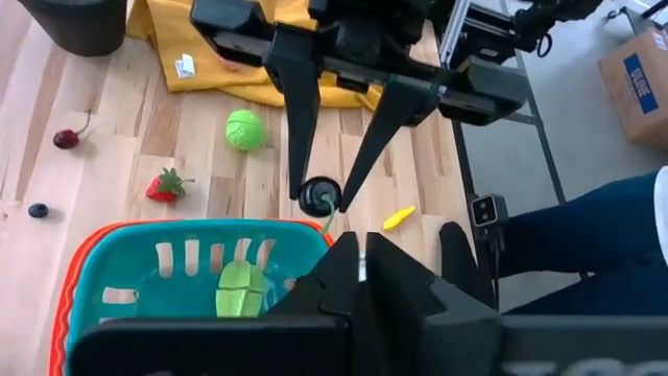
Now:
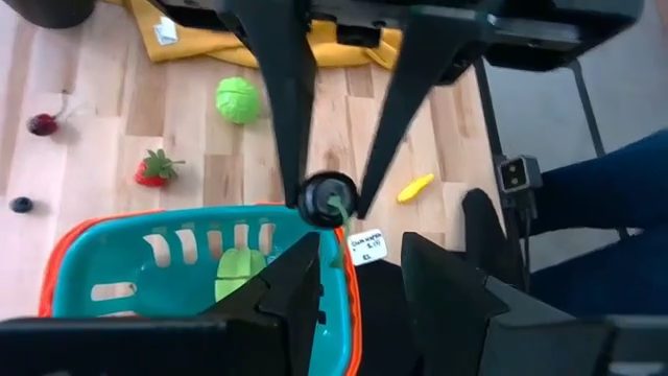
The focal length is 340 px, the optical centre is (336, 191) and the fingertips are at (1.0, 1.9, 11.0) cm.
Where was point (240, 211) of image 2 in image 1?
[248, 224]
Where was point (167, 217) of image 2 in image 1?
[181, 226]
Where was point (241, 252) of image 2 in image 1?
[241, 265]
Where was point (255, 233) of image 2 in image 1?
[254, 248]
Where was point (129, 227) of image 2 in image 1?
[148, 233]
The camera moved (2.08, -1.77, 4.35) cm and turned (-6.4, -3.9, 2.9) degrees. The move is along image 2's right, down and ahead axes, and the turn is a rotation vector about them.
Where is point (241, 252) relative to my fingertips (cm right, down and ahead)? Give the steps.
In image 1: (241, 265)
Lens distortion: small
Corrected for the turn = (241, 265) rotated by (6.4, 3.9, -2.9) degrees = (270, 229)
Parallax in x = 270 - 241 = 29 px
Pixels from centre = 270 - 336 = -66 px
Depth = (focal length * move right - pixels from centre * move ahead) / parallax = (340 * 2.08 - (-66) * 4.35) / 29 = (707.2 - (-287.1)) / 29 = 994.3 / 29 = 34.3 cm
Right of the camera = (x - centre x) * depth / focal length = (241 - 336) * 34.3 / 340 = -9.6 cm
Down from the camera = (y - centre y) * depth / focal length = (252 - 191) * 34.3 / 340 = 6.2 cm
Offset = (right, down, depth) - fingertips = (-9.6, 6.2, 34.3) - (1.0, 1.9, 11.0) = (-10.6, 4.3, 23.3) cm
Between the fingers? no
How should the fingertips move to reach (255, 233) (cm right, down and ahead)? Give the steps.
In image 1: (254, 248)
Lens distortion: small
Corrected for the turn = (254, 248) rotated by (6.4, 3.9, -2.9) degrees = (281, 212)
Parallax in x = 281 - 255 = 26 px
Pixels from centre = 281 - 336 = -55 px
Depth = (focal length * move right - pixels from centre * move ahead) / parallax = (340 * 2.08 - (-55) * 4.35) / 26 = (707.2 - (-239.25)) / 26 = 946.45 / 26 = 36.4 cm
Right of the camera = (x - centre x) * depth / focal length = (255 - 336) * 36.4 / 340 = -8.7 cm
Down from the camera = (y - centre y) * depth / focal length = (233 - 191) * 36.4 / 340 = 4.5 cm
Offset = (right, down, depth) - fingertips = (-8.7, 4.5, 36.4) - (1.0, 1.9, 11.0) = (-9.7, 2.6, 25.4) cm
Between the fingers? no
